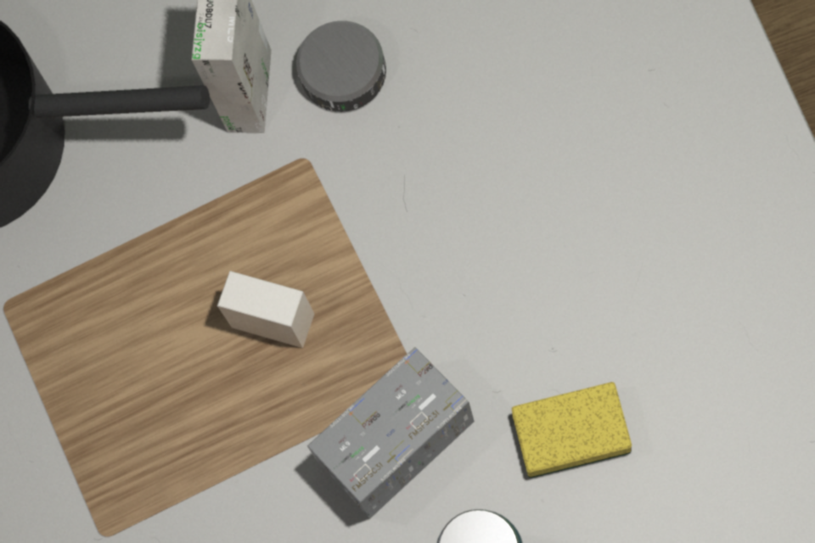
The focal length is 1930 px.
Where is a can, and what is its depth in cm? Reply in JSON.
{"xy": [341, 66], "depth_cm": 186.2}
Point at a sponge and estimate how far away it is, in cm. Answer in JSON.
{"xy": [571, 429], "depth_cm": 173.9}
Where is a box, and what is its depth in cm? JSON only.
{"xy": [233, 62], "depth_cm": 172.8}
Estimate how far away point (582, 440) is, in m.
1.74
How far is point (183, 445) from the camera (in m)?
1.80
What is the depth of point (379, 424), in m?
1.71
